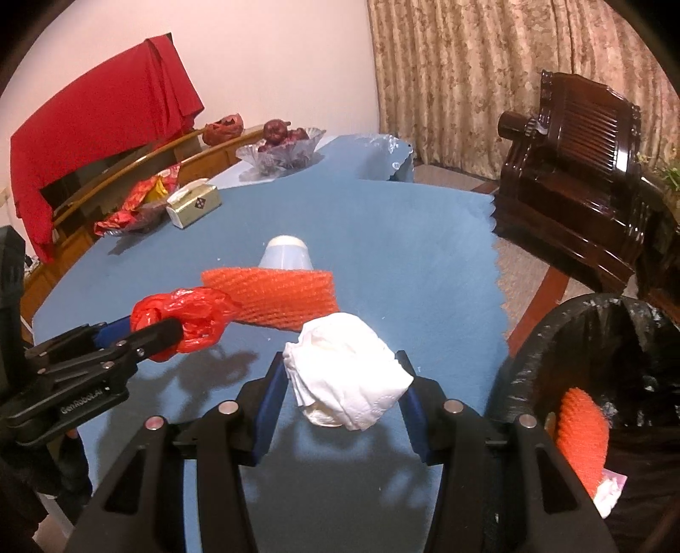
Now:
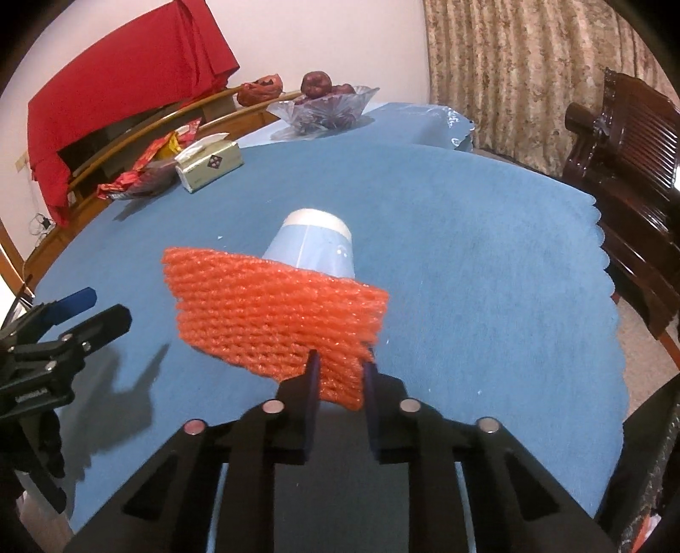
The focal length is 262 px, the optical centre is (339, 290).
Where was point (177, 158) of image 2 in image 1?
[168, 200]
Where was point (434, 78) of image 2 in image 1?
[383, 101]
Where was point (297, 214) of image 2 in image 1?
[275, 239]
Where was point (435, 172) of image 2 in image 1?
[365, 199]
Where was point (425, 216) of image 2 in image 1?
[354, 232]
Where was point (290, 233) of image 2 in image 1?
[272, 251]
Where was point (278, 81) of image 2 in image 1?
[239, 120]
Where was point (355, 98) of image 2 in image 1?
[307, 142]
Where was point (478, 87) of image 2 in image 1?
[423, 106]
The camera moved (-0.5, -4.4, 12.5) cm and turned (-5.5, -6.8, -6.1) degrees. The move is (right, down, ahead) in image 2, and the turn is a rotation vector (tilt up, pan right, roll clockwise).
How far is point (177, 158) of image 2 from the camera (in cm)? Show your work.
Match in image 1: (168, 200)
Lens distortion: too large to triangulate
Estimated depth ≈ 36.6 cm
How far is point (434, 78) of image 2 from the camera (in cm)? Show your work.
Match in image 1: (383, 101)
Lens distortion: too large to triangulate
Estimated depth ≈ 163.1 cm
